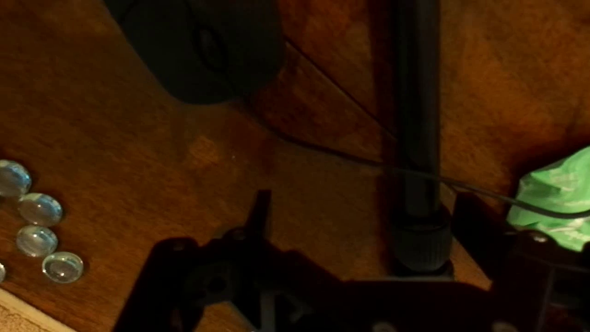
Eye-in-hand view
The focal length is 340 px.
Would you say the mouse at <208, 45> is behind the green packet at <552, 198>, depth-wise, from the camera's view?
no
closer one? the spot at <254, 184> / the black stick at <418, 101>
the black stick at <418, 101>
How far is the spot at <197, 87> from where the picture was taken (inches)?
approximately 5.5in
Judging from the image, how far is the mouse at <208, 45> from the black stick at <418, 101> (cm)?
approximately 9.7cm
